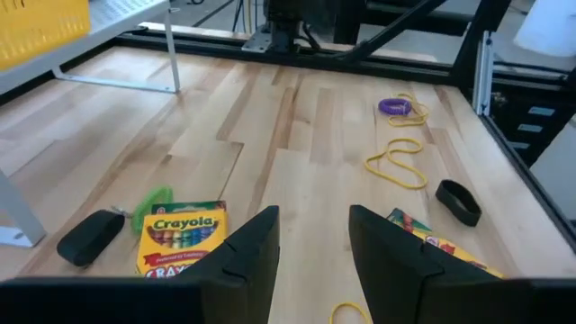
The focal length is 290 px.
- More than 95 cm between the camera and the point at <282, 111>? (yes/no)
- No.
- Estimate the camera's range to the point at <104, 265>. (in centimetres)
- 24 cm, roughly.
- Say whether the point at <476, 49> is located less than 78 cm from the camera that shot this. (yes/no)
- Yes.
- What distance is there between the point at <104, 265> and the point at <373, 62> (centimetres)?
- Best guess: 58 cm.
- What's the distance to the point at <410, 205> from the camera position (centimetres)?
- I'd estimate 32 cm.
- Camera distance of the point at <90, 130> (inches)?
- I'd estimate 15 in.
